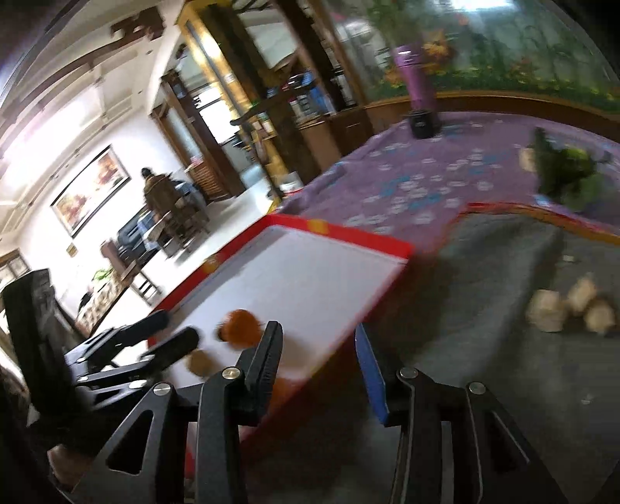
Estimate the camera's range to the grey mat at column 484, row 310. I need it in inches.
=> 5.6 inches.
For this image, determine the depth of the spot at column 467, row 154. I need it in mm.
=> 318 millimetres.
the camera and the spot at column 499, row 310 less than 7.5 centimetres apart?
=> No.
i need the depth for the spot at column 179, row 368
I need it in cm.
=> 21.9 centimetres.
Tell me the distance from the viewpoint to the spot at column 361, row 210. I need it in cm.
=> 32.0 centimetres.
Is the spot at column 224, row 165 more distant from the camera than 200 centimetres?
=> Yes.
